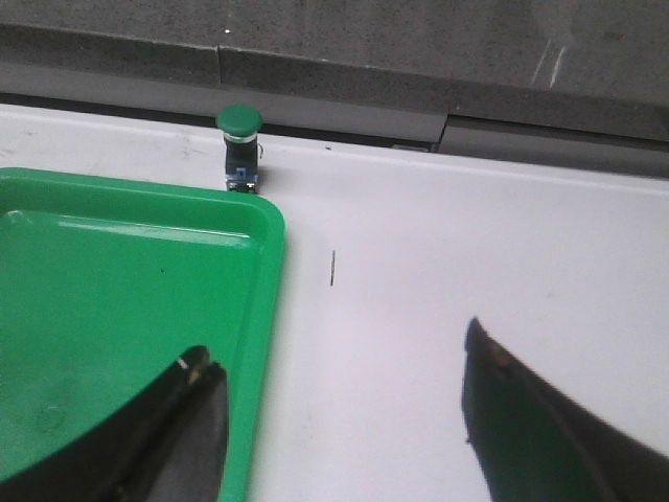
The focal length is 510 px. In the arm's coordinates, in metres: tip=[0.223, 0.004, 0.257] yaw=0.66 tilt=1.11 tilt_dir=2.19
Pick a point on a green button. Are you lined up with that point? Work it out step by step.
Green button: at (240, 120)
Where the gripper would land if it went straight down: below the image
Error right in the image ≈ -0.070 m
Error up in the image ≈ 0.316 m
Image right, in the arm's axes = (cos(yaw), sin(yaw)) = (cos(0.66), sin(0.66)) = (0.790, 0.613)
Image up, in the arm's axes = (-sin(yaw), cos(yaw)) = (-0.613, 0.790)
Move = error right × image right + error up × image up = -0.070 × (0.790, 0.613) + 0.316 × (-0.613, 0.790) = (-0.249, 0.207) m
New position = tip + move = (0.223, 0.004) + (-0.249, 0.207) = (-0.026, 0.211) m
Length of the move = √((-0.249)² + 0.207²) = 0.324 m
Lined up (within 0.02 m)? 0.324 ≥ 0.02, so no
